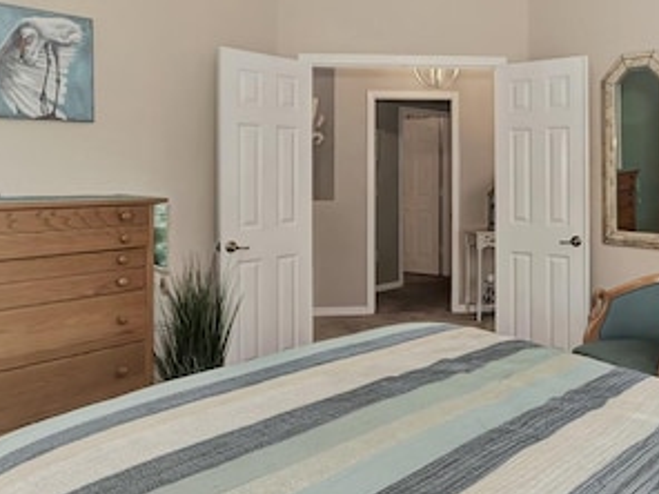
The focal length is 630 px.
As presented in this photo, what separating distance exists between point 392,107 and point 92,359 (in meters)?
4.90

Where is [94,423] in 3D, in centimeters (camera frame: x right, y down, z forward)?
(-50, 38, 162)

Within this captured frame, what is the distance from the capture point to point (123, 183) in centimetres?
370

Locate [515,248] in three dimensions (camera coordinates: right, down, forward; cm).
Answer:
(123, 1, 403)

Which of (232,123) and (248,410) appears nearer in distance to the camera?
(248,410)

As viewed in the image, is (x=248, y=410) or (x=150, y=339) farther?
(x=150, y=339)

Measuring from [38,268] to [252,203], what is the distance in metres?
1.31

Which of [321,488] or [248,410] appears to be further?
[248,410]

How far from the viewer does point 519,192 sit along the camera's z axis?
3954 mm

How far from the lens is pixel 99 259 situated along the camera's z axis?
3079mm

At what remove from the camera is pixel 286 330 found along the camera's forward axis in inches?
166

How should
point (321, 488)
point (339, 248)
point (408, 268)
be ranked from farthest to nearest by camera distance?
point (408, 268), point (339, 248), point (321, 488)

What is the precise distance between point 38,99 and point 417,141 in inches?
190

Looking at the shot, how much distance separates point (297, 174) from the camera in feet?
13.7

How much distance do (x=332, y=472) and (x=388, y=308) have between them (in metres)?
5.06

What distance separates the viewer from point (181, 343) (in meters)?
3.69

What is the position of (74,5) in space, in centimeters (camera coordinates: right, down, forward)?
(-126, -124, 341)

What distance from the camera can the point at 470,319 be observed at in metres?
5.74

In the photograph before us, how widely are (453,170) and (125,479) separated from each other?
5054mm

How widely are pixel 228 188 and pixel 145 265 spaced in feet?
2.56

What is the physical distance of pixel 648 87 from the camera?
3.36 m

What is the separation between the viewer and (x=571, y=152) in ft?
11.9

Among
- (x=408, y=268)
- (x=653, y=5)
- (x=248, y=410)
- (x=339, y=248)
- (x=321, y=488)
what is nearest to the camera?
(x=321, y=488)
